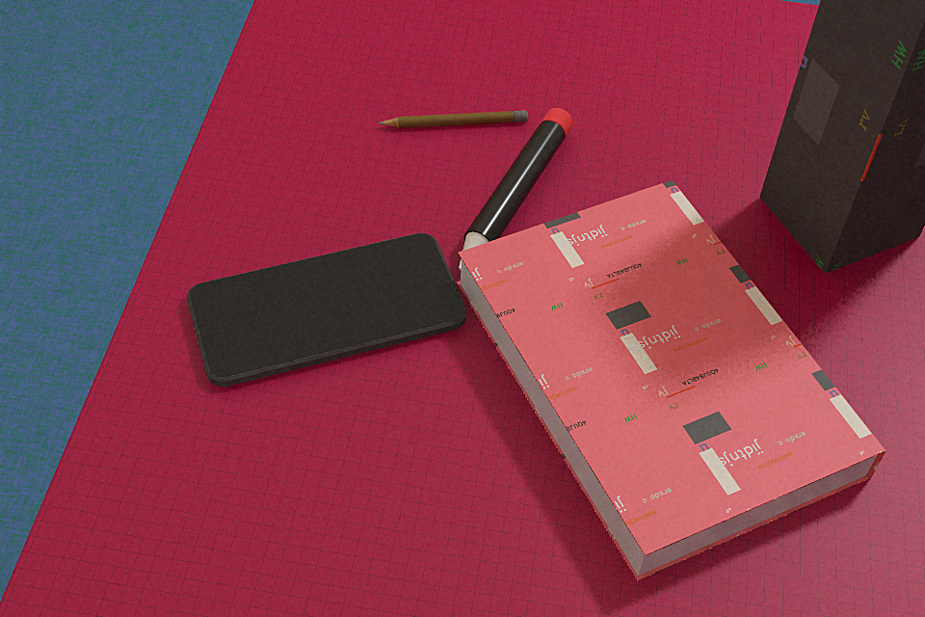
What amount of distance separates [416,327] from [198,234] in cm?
15.2

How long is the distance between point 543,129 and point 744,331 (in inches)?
7.70

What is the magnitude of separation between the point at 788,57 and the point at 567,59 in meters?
0.156

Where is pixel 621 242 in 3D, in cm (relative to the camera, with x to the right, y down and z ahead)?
(9.2, -3.8, 73.9)

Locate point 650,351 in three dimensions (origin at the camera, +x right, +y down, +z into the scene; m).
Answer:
(0.102, 0.023, 0.691)

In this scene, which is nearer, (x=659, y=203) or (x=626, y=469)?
(x=626, y=469)

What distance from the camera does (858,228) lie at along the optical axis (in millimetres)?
741

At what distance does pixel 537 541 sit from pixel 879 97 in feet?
0.957

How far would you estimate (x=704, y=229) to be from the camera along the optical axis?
29.44 inches

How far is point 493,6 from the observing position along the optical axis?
3.000 feet

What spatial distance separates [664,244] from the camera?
29.12 inches

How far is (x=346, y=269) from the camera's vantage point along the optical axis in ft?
2.446

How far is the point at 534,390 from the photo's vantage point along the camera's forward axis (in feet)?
2.266

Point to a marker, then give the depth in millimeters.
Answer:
[519, 179], 782 millimeters

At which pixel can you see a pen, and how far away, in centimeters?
(458,119), 83.1 centimeters

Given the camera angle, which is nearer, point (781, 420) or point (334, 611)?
point (334, 611)

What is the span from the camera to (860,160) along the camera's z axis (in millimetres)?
698

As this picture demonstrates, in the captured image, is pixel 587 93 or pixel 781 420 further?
pixel 587 93

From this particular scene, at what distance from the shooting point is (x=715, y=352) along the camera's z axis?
2.270 ft
